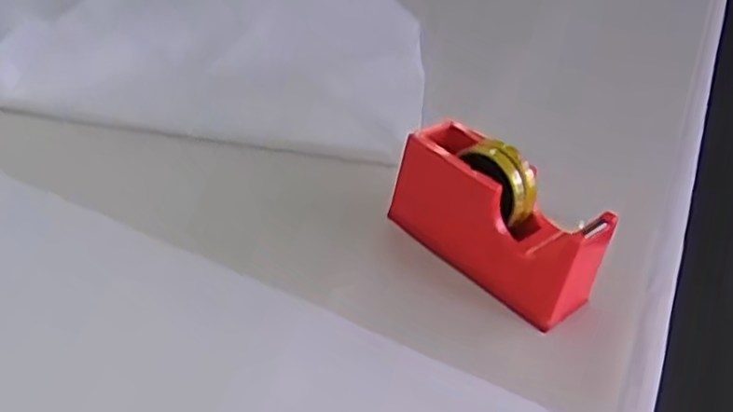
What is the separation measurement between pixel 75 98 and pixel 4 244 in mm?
575

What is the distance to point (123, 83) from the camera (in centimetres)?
111.0

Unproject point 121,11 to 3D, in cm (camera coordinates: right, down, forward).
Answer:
(-34.9, -27.8, 105.6)

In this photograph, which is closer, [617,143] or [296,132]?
[617,143]

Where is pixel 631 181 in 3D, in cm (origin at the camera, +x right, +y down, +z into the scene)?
(26.0, -2.4, 72.6)

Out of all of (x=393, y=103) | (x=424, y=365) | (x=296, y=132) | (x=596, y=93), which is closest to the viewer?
(x=596, y=93)

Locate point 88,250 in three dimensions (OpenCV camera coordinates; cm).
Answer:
(-22.4, 3.6, 59.6)

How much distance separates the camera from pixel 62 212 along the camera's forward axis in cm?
63.5

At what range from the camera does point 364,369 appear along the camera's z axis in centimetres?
56.6

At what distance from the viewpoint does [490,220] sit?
68.2 cm

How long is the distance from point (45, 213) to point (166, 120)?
0.534 m

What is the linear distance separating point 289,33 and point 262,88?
4.50 inches

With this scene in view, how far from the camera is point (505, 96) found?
618 mm

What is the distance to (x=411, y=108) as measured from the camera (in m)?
0.888

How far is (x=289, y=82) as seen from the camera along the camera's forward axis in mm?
1002

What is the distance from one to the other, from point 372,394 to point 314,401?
1.72 inches

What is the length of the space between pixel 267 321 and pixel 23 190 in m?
0.249

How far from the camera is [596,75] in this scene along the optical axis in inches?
19.68

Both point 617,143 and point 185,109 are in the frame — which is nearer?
point 617,143

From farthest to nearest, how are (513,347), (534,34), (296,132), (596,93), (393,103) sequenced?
(296,132), (393,103), (513,347), (596,93), (534,34)

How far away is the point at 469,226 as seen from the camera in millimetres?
701

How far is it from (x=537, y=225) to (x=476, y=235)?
0.065 metres

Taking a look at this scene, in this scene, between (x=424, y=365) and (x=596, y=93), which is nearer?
(x=596, y=93)
